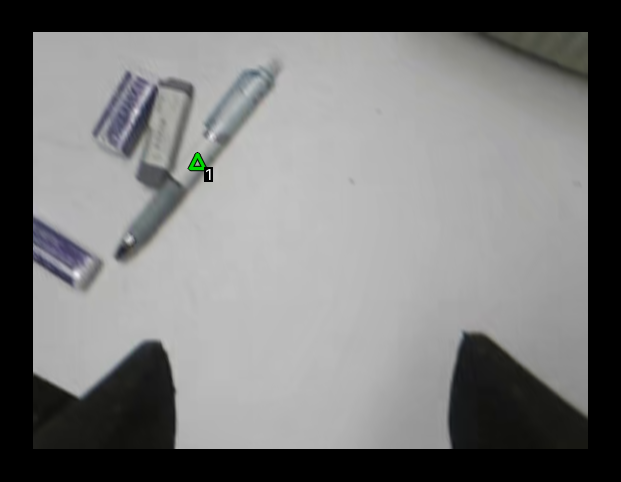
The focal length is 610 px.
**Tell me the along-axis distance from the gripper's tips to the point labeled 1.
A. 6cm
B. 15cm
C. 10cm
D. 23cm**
D

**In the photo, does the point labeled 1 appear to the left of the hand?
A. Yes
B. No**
A

